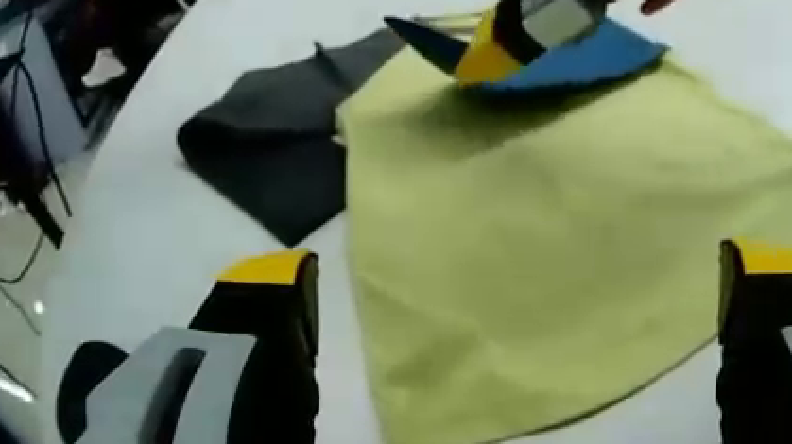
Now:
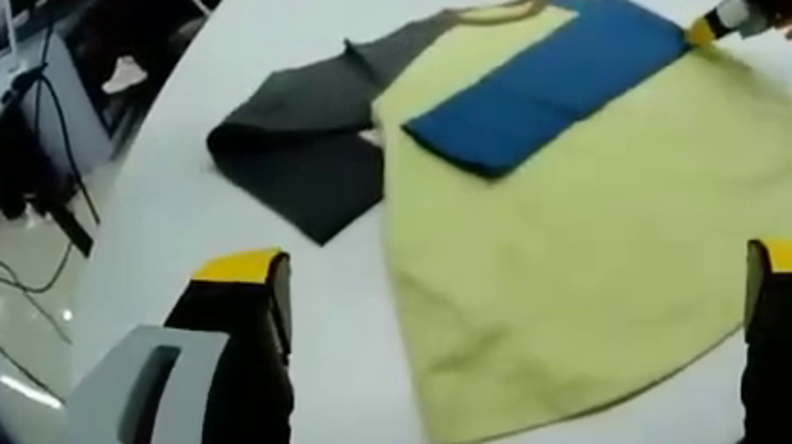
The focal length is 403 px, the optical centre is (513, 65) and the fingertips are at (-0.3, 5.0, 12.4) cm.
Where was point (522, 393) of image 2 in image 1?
[488, 405]
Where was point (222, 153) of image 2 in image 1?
[192, 150]
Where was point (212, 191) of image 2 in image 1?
[182, 188]
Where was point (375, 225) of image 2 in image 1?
[341, 229]
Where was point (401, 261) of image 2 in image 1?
[364, 266]
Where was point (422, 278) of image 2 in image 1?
[385, 284]
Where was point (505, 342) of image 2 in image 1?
[471, 352]
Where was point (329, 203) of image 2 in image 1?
[298, 205]
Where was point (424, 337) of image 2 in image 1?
[384, 345]
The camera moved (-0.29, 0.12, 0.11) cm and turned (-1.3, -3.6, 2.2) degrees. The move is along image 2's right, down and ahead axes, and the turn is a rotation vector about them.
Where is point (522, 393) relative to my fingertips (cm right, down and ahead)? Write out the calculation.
Same point in image 1: (488, 405)
Lens distortion: too large to triangulate
Depth by eye ≈ 12.9 cm
Right of the camera ≈ 0.4 cm
Down from the camera ≈ 14.0 cm
Offset = (right, down, depth) - fingertips = (0.4, 14.0, 12.9) - (-0.3, 5.0, 12.4) = (0.7, 9.0, 0.5) cm
Between the fingers? no
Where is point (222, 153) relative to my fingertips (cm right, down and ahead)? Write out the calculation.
Same point in image 1: (192, 150)
Lens distortion: too large to triangulate
Depth by eye ≈ 25.1 cm
Right of the camera ≈ -23.0 cm
Down from the camera ≈ 7.0 cm
Offset = (right, down, depth) - fingertips = (-23.0, 7.0, 25.1) - (-0.3, 5.0, 12.4) = (-22.7, 2.0, 12.7) cm
Between the fingers? no
